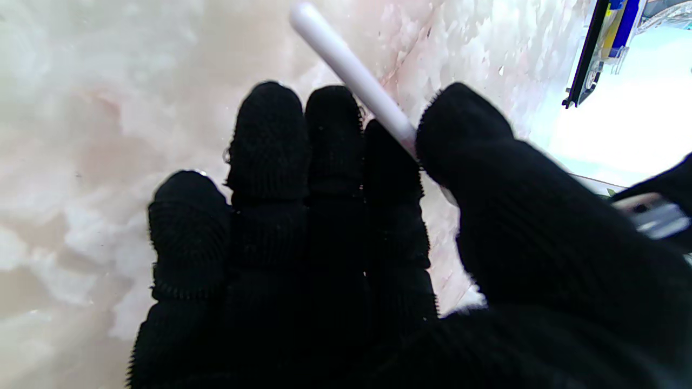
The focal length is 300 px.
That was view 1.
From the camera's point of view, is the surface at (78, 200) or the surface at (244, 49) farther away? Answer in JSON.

{"value": "surface at (244, 49)"}

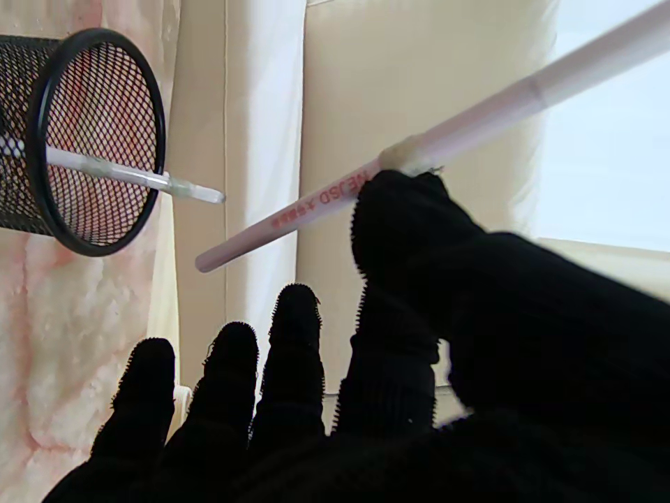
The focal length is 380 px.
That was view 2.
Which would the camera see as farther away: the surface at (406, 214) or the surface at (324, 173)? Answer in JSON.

{"value": "surface at (324, 173)"}

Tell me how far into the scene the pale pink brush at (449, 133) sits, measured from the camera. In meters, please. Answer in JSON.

{"value_m": 0.102}

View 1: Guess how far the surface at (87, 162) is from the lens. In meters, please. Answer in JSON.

{"value_m": 0.114}

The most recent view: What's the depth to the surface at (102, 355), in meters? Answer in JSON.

{"value_m": 0.339}

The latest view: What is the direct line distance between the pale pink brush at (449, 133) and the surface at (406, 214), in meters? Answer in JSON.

{"value_m": 0.033}

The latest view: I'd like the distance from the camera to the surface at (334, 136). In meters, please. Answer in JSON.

{"value_m": 0.381}

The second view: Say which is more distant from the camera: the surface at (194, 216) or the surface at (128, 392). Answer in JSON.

{"value": "surface at (194, 216)"}

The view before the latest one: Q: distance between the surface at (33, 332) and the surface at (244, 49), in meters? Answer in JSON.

{"value_m": 0.150}

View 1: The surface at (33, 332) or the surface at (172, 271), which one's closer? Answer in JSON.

{"value": "surface at (172, 271)"}

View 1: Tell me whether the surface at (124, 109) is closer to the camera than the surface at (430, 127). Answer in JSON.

{"value": false}

